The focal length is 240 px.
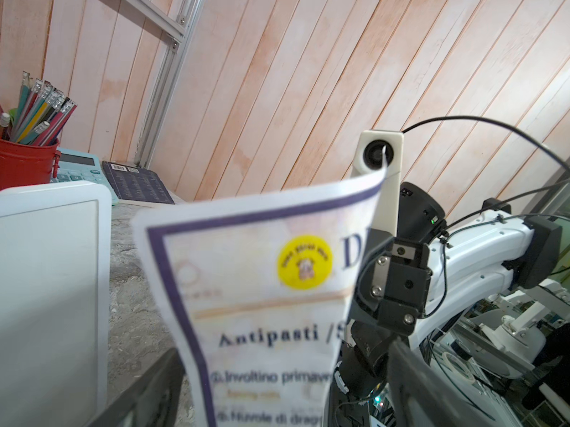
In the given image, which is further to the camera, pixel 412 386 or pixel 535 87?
pixel 535 87

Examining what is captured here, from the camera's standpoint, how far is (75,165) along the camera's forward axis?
51.0 cm

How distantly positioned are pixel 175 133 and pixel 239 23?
13.80 inches

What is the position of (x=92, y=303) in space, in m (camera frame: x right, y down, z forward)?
(-0.151, 0.066, 0.186)

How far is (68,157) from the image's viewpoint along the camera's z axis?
0.506 metres

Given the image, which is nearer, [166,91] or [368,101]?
[368,101]

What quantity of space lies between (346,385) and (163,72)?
0.860 m

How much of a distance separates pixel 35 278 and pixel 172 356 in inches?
4.81

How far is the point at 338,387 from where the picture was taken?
1.308 ft

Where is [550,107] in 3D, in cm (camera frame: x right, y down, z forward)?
(60.0, -22.5, 54.2)

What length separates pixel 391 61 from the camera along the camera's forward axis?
0.603 m

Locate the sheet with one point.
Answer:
[264,296]

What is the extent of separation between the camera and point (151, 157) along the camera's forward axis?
0.790 meters

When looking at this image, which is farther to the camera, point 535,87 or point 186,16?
point 186,16

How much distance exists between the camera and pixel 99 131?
0.634 metres

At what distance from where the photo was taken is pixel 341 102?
64.5 cm

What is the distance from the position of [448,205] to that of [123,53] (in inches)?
35.34

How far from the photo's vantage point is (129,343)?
30.0cm
